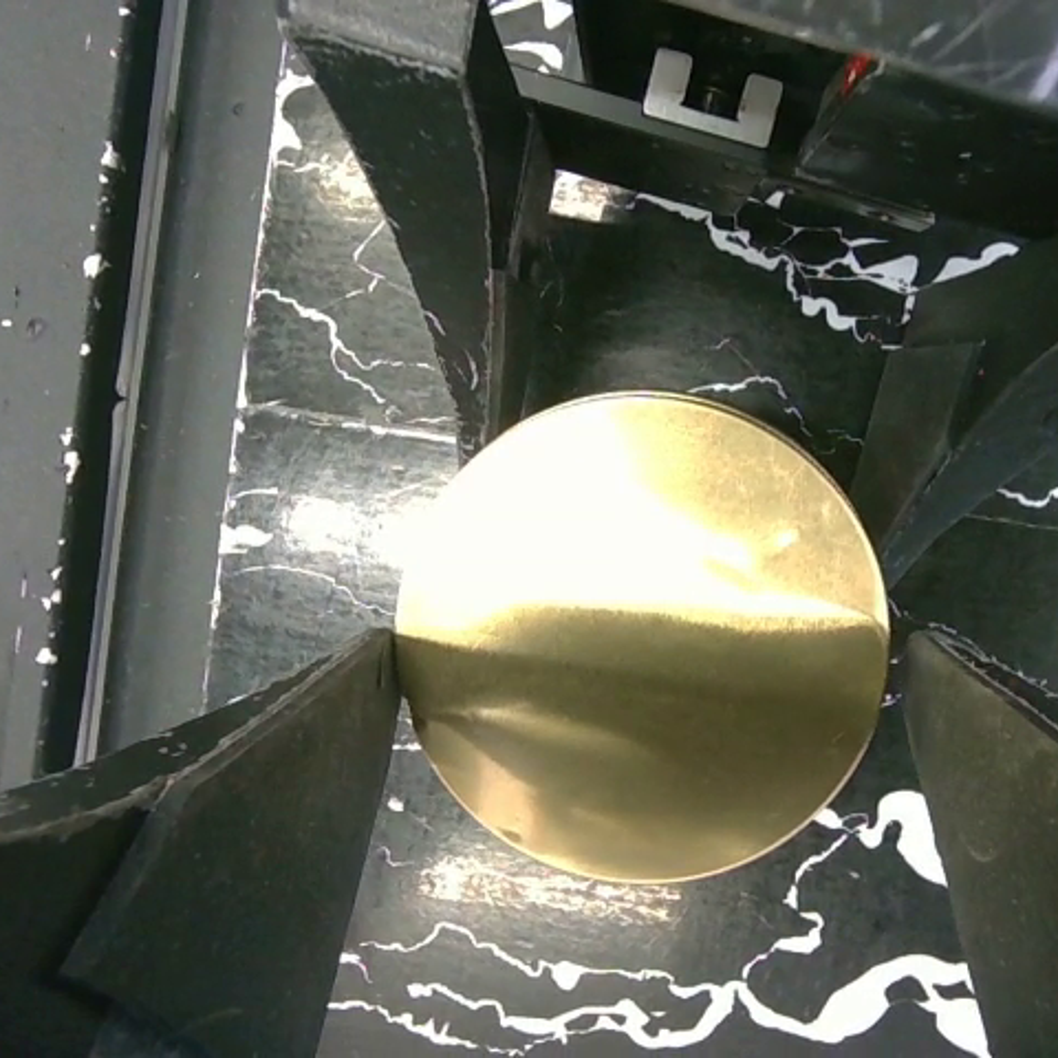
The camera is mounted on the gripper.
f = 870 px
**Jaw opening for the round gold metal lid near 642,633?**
7.9 centimetres.

